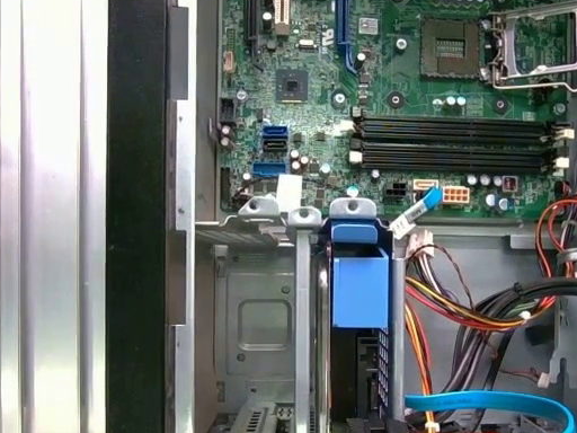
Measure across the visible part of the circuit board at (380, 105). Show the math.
True size: about 24.2 cm
Edge pixels: (221, 105), (566, 105)
Size in pixels = 566 - 221 = 345 px
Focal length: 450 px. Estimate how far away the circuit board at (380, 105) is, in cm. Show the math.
Distance from the camera = focal length * true size / size in pixels = 450 * 24.2 / 345 = 31.6 cm
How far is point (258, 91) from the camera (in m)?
0.302
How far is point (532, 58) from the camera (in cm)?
31.7
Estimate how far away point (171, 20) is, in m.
0.149
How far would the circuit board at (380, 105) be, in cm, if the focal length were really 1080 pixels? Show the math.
Distance from the camera = focal length * true size / size in pixels = 1080 * 24.2 / 345 = 75.8 cm
